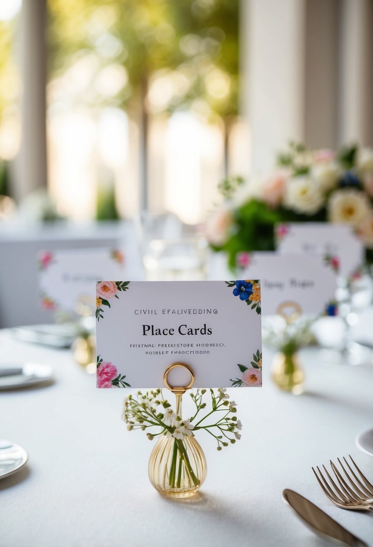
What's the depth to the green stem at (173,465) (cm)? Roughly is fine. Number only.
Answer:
46
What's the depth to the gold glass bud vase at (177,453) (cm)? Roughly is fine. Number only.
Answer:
46
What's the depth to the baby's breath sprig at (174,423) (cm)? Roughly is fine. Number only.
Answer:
46
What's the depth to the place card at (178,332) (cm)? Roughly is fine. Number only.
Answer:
47
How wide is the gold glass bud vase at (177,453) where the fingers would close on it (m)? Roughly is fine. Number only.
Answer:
0.03
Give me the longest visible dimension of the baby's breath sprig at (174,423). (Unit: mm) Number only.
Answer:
64
